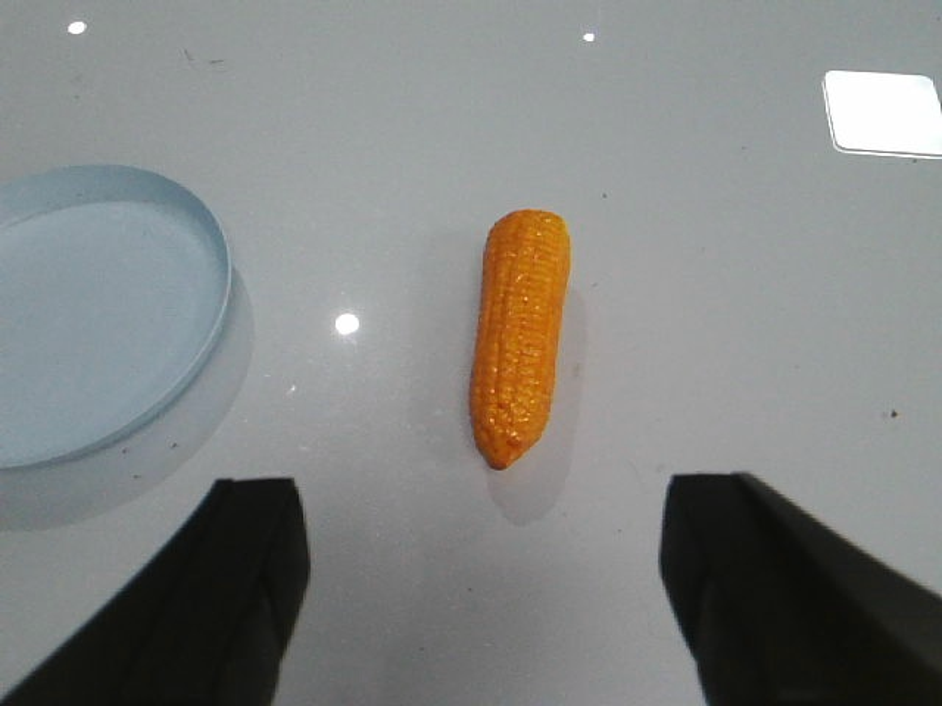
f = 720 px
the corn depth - 35.1 centimeters
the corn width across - 3.7 centimeters
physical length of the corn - 12.9 centimeters
